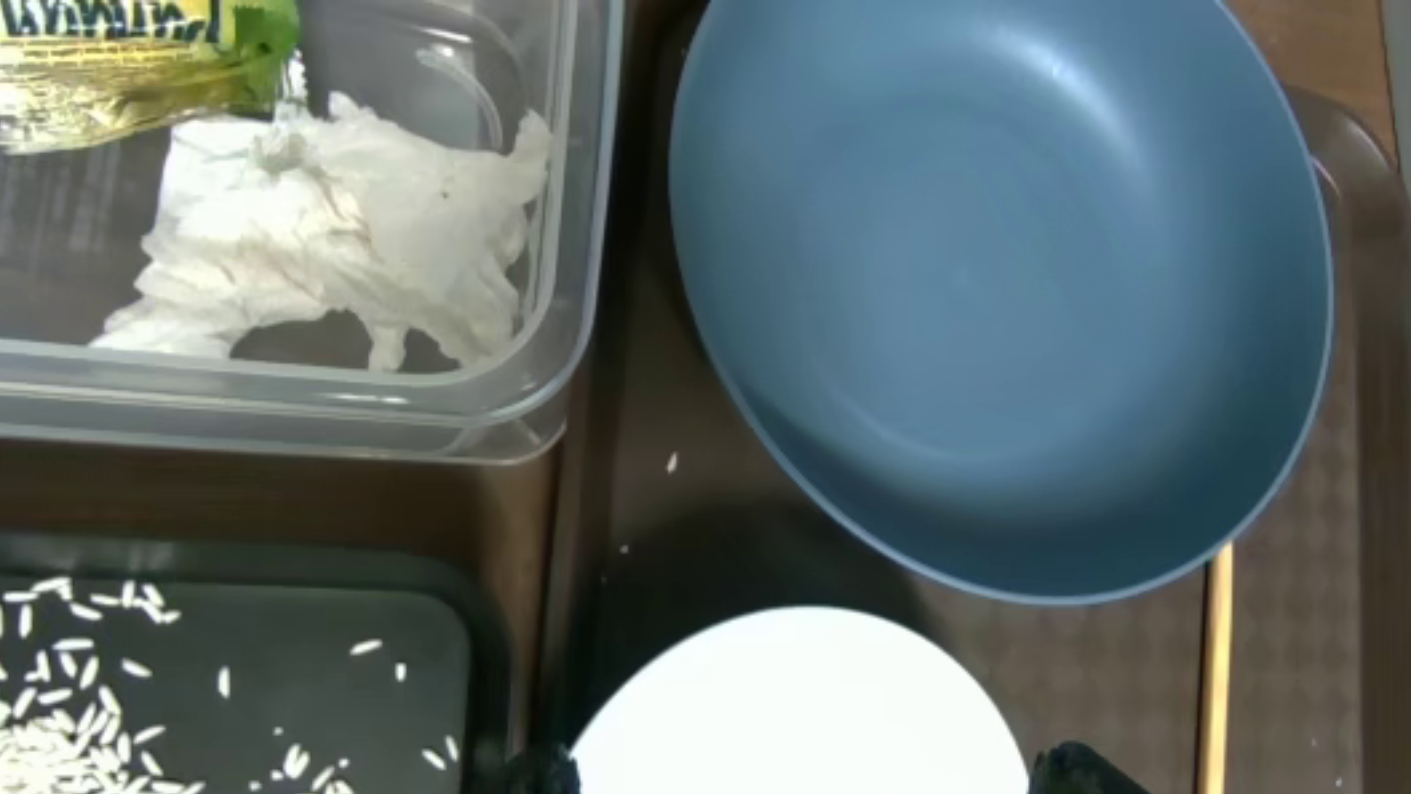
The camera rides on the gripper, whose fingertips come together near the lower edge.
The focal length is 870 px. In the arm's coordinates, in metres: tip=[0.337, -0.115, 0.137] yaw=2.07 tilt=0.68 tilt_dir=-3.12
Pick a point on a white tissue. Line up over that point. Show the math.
White tissue: pixel (330, 215)
Going straight down, the gripper lands at: (639, 698)
Error right in the picture ≈ -0.068 m
Error up in the picture ≈ 0.100 m
Picture right, in the arm's axes = (cos(yaw), sin(yaw)) = (cos(2.07), sin(2.07)) = (-0.479, 0.878)
Picture up, in the arm's axes = (-sin(yaw), cos(yaw)) = (-0.878, -0.479)
Move = error right · picture right + error up · picture up = -0.068 · (-0.479, 0.878) + 0.100 · (-0.878, -0.479) = (-0.055, -0.108) m
Target = tip + move = (0.337, -0.115) + (-0.055, -0.108) = (0.282, -0.223) m
Distance to move = √((-0.055)² + (-0.108)²) = 0.121 m
Lined up to begin with (within 0.02 m)? 0.121 ≥ 0.02, so no
